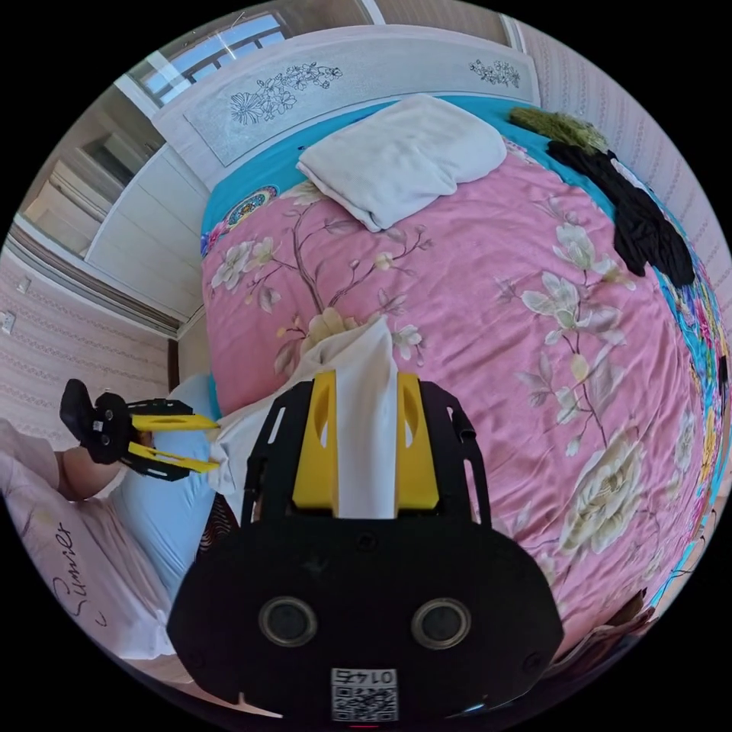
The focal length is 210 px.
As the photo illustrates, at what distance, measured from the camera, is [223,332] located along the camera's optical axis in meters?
0.310

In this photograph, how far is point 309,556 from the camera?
0.040 m

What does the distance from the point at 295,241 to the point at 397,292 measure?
0.201 meters

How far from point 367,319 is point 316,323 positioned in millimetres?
66

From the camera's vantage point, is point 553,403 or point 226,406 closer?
point 553,403

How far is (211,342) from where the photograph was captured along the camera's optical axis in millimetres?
325

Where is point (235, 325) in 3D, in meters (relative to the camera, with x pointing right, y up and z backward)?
(-0.211, 0.075, -0.301)

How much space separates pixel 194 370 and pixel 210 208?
3.456ft

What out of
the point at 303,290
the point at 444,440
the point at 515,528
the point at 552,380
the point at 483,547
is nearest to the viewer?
the point at 483,547

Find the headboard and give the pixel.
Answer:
(305,84)

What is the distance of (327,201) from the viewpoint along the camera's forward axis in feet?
1.021

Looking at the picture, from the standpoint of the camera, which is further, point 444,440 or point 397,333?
point 397,333

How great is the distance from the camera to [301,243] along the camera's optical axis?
0.294 metres

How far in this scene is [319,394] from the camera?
0.097 meters

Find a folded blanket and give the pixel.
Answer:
(400, 156)

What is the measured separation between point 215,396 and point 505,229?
54.0 centimetres

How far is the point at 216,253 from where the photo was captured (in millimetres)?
377

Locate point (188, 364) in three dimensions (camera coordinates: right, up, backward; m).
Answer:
(-1.221, 0.058, -1.167)

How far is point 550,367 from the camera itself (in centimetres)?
19.1
